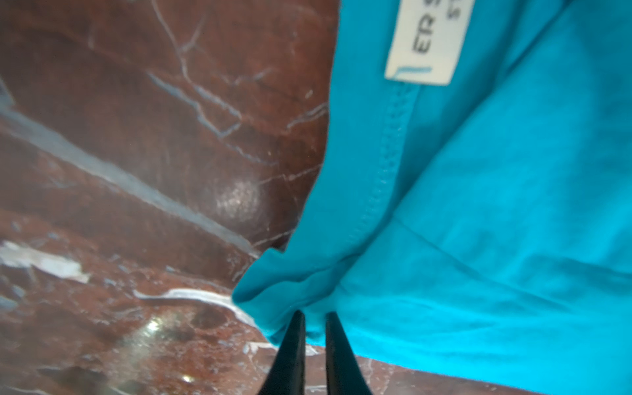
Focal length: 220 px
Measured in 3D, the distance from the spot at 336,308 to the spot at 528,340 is 8 cm.
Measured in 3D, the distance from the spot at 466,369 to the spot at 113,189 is 16 cm.
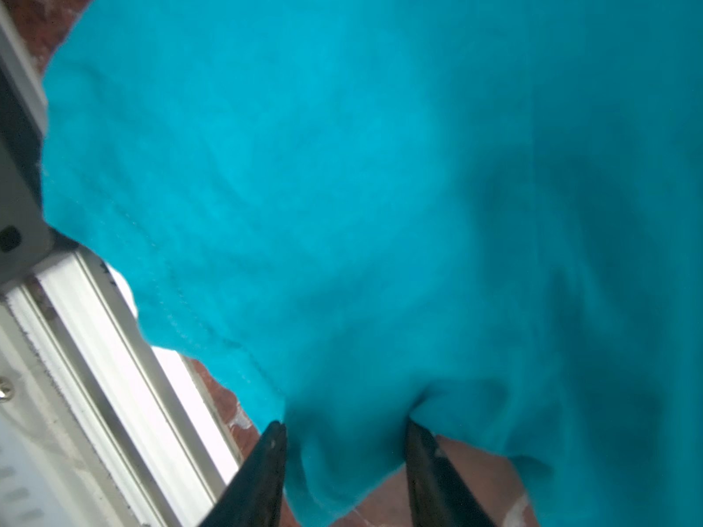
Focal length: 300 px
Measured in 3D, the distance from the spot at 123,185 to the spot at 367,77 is 8 cm.
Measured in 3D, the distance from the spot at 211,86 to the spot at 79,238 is 6 cm.
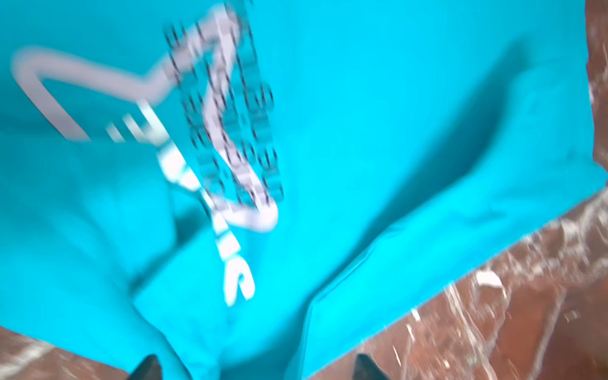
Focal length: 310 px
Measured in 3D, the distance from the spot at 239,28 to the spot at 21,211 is 17 cm.
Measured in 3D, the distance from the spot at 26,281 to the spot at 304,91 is 20 cm.
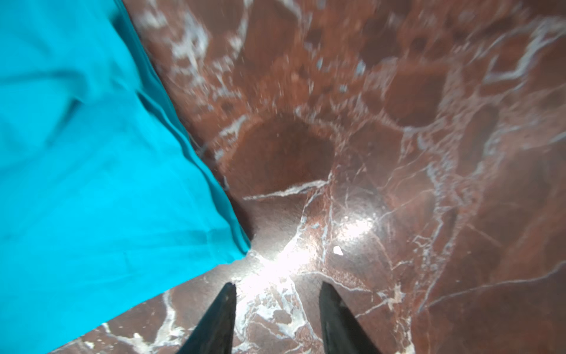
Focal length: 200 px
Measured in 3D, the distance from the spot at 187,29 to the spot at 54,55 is 9 cm.
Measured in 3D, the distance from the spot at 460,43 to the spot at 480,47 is 1 cm.
